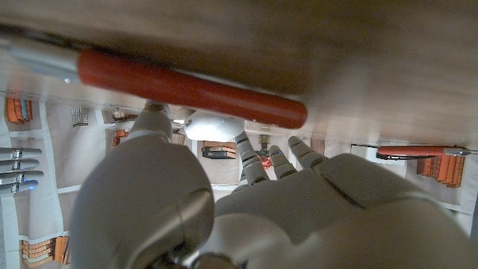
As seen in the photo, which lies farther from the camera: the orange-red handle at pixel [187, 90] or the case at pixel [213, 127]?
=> the case
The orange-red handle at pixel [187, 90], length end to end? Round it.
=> 0.09m
